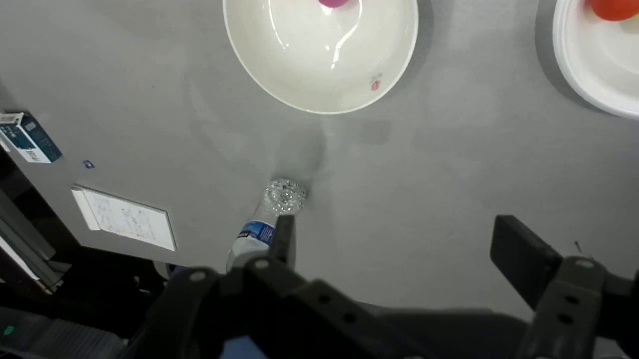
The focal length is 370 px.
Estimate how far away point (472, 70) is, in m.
0.383
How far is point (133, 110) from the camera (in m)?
0.559
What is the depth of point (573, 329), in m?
0.081
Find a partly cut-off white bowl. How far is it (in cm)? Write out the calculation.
Position in the image: (320, 65)
Edge pixels: (237, 57), (411, 57)
Apparent size = 411 - 237 = 174 px
Physical size: about 16.9 cm
Distance = focal length * physical size / apparent size = 370 * 16.9 / 174 = 35.9 cm
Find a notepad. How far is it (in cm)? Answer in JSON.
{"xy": [130, 219], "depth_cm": 77.7}
